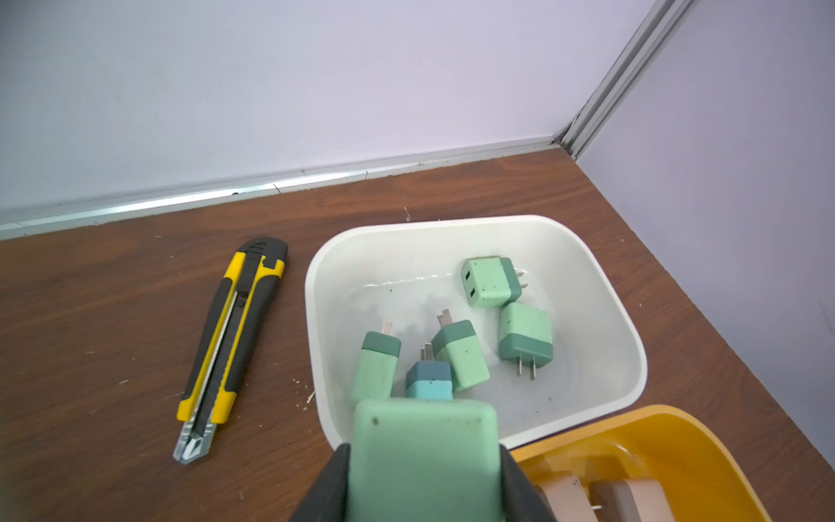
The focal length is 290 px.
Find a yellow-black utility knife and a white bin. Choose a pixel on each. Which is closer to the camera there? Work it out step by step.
Yellow-black utility knife: at (234, 330), depth: about 21.8 cm
White bin: at (317, 271), depth: about 19.6 cm
Depths: 19.6 < 21.8
Closer to the camera: white bin
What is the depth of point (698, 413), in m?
0.294
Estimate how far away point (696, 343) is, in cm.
33.7
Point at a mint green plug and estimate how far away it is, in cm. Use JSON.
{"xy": [425, 428], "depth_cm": 7.3}
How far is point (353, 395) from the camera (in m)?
0.191
